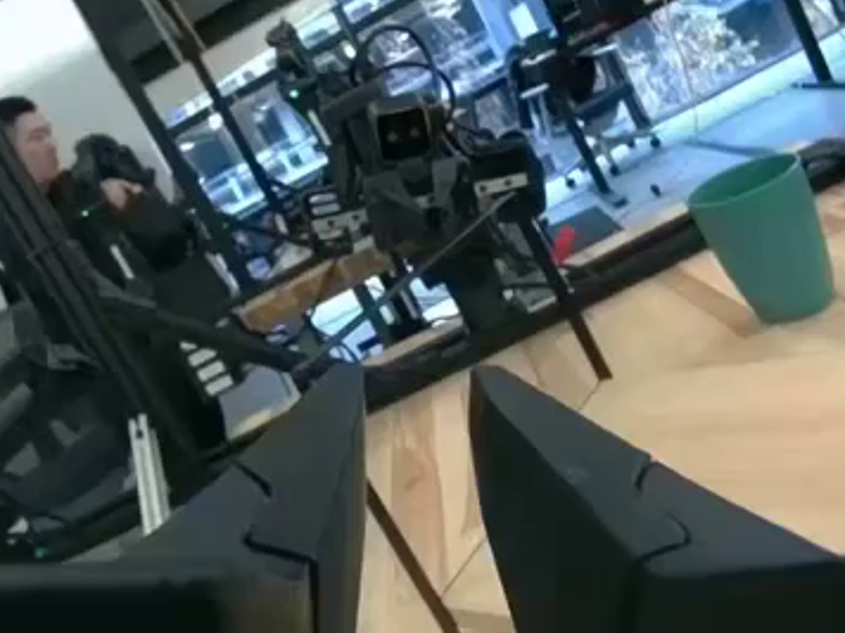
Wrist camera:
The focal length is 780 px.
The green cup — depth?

0.51 m.

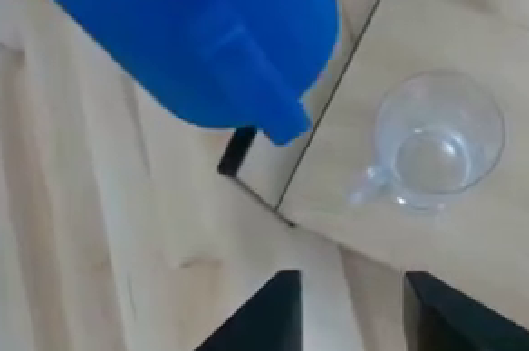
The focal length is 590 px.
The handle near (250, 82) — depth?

0.18 m.

